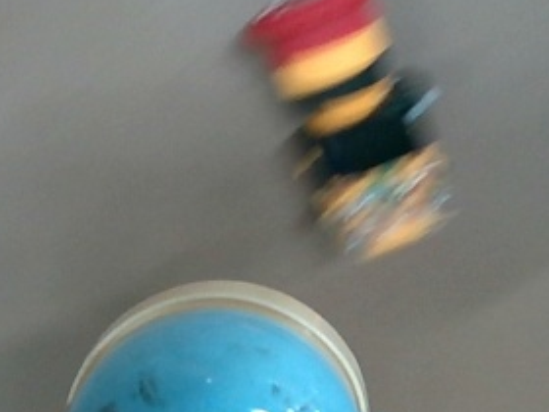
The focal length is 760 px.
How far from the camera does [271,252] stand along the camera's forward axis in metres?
0.249

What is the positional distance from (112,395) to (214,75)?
0.125 metres

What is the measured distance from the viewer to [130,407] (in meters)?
0.131

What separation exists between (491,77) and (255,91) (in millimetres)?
75

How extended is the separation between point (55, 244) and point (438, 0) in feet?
0.471

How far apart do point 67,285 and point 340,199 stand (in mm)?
95

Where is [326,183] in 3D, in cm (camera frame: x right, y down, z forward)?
(1.5, -0.7, 22.3)

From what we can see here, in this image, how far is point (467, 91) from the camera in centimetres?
24.1

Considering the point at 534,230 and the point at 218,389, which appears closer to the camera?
the point at 218,389

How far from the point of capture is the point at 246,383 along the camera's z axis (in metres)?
0.132

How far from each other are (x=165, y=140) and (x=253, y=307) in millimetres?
102

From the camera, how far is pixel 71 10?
0.228m

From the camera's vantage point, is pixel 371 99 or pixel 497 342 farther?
pixel 497 342

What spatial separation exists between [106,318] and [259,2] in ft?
0.373

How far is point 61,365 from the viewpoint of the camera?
0.835 feet

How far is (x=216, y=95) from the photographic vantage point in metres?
0.236

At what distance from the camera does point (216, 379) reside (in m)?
0.131

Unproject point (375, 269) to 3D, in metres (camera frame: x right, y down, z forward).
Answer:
(0.033, 0.021, 0.253)

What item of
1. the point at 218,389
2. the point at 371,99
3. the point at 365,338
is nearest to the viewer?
the point at 218,389

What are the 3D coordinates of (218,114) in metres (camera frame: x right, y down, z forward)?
(-0.018, -0.029, 0.238)

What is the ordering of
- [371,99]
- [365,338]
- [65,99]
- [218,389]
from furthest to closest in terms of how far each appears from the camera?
[365,338] → [65,99] → [371,99] → [218,389]

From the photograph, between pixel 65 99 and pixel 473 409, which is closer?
pixel 65 99

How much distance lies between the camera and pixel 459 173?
0.247 m
